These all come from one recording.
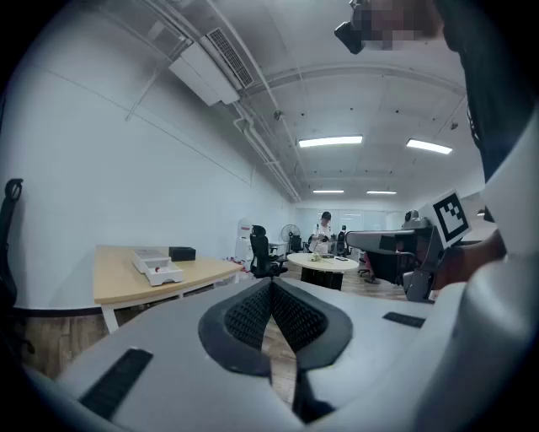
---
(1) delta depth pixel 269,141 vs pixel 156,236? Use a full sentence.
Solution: Pixel 269,141 sits deeper in the scene than pixel 156,236, by 1.61 m.
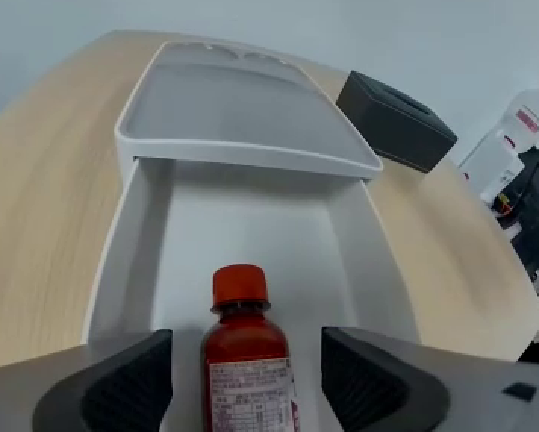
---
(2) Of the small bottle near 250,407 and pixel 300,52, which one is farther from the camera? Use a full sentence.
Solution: Between pixel 300,52 and the small bottle near 250,407, the object deeper in the scene is pixel 300,52.
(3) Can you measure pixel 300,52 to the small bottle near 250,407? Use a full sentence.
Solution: Taking depth into account, pixel 300,52 and the small bottle near 250,407 are 1.00 m apart.
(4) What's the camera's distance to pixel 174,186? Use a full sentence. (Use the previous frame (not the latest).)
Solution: Measured from the camera, pixel 174,186 is 1.35 m away.
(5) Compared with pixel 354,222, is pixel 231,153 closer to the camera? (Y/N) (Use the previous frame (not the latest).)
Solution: Y
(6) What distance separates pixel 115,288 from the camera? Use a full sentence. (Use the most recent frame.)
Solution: In camera coordinates, pixel 115,288 has a depth of 0.10 m.
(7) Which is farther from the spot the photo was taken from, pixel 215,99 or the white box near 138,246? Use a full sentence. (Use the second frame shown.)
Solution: Comparing the white box near 138,246 and pixel 215,99, the more distant object is pixel 215,99.
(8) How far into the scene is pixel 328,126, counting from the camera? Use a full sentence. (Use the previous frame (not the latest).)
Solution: Pixel 328,126 lies at roughly 2.46 m from the camera.
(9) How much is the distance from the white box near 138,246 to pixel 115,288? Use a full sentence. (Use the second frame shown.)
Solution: Going straight from the white box near 138,246 to pixel 115,288 covers 0.03 m.
